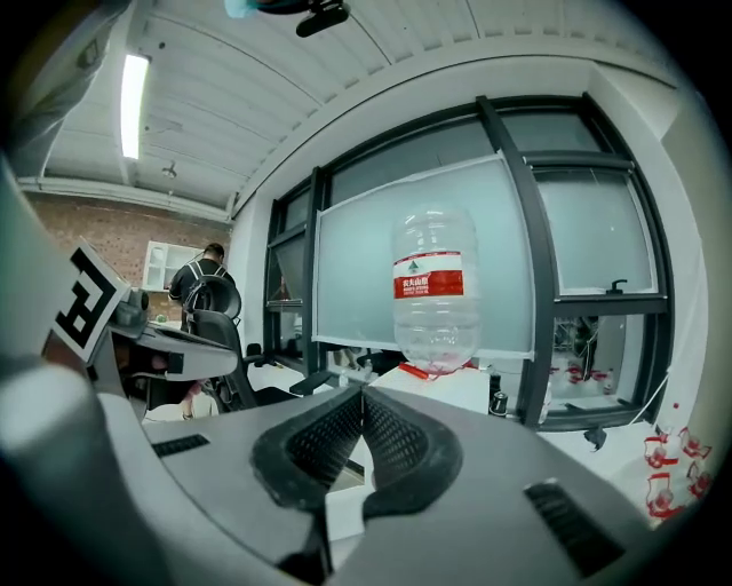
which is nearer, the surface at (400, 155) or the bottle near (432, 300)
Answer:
bottle near (432, 300)
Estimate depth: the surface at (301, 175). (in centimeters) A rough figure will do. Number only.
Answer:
164
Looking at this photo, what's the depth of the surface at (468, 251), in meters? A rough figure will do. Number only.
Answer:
0.36
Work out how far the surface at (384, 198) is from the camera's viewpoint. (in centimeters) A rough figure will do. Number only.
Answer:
117
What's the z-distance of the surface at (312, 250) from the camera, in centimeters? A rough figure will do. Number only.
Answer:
153
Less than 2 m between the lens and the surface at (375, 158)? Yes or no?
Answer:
yes
